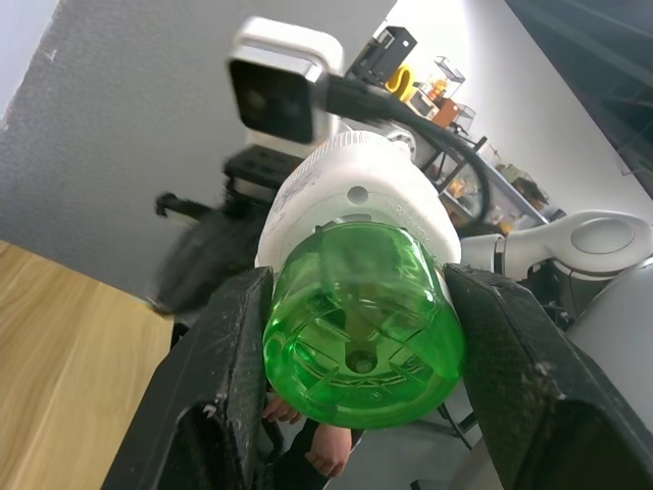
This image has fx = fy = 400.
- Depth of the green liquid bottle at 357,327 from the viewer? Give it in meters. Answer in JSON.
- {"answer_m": 0.08}
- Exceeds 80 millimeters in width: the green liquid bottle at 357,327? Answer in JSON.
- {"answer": false}
